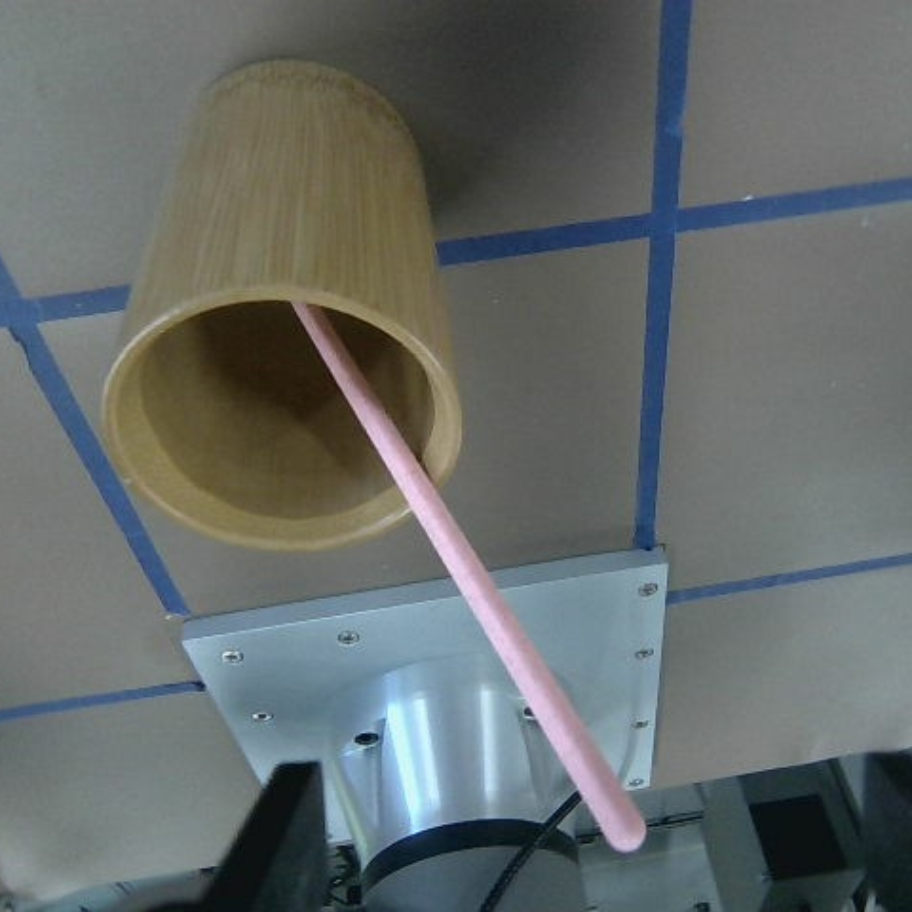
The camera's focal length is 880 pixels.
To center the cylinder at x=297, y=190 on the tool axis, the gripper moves 69mm left and 117mm up.
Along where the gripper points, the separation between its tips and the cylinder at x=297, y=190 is 76mm.
